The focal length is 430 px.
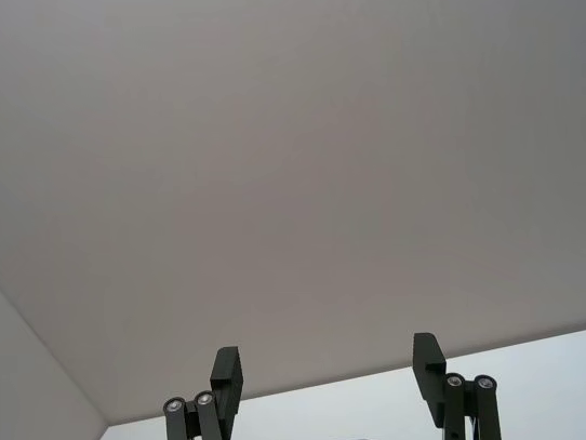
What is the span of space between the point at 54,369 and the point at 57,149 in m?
0.255

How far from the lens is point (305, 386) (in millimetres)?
487

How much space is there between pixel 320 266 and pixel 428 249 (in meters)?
0.106

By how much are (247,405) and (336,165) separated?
0.297m

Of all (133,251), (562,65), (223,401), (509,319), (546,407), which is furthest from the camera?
(133,251)

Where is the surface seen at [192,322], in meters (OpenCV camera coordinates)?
(-0.109, 0.112, 0.475)

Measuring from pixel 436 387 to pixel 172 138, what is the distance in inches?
12.38

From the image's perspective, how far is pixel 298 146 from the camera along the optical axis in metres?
0.380

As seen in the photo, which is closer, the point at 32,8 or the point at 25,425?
the point at 32,8

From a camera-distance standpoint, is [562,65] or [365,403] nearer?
[562,65]

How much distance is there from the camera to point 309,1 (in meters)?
0.332

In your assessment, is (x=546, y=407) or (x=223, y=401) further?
(x=546, y=407)

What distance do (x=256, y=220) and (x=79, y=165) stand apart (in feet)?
0.576

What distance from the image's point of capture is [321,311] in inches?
17.57

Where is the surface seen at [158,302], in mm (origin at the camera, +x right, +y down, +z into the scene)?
(-145, 88, 468)

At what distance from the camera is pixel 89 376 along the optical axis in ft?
1.747

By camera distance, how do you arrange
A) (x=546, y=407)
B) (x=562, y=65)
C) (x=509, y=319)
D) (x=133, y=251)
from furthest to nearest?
(x=133, y=251)
(x=509, y=319)
(x=546, y=407)
(x=562, y=65)

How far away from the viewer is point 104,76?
0.373m

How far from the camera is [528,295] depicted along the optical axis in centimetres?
39.8

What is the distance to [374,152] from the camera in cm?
37.1

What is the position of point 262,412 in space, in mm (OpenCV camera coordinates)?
(-34, 212, 475)

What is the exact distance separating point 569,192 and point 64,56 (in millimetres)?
451

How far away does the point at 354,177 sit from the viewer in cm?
38.3
